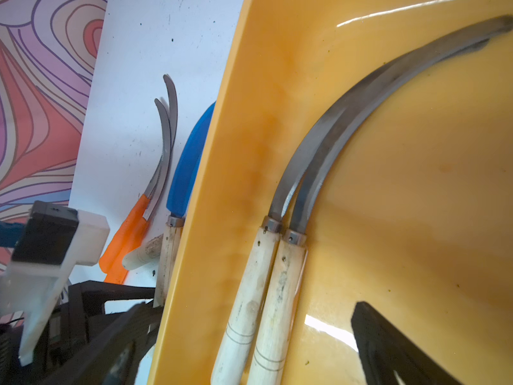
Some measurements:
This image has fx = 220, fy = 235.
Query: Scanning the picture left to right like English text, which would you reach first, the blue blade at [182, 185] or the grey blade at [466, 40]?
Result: the blue blade
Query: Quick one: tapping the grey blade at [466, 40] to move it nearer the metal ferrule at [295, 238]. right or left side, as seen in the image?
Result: right
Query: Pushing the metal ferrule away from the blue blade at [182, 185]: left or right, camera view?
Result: right
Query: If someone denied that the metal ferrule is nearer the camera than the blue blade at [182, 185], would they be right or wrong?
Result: wrong
